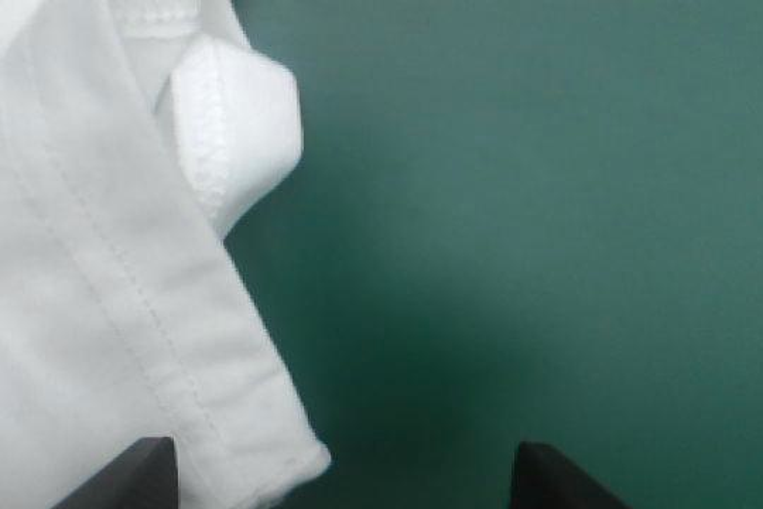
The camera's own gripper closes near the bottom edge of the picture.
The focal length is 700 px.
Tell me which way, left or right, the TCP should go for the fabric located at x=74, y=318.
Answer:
left
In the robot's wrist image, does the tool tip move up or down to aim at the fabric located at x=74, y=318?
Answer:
up
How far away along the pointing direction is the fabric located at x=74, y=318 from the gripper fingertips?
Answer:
0.5 cm
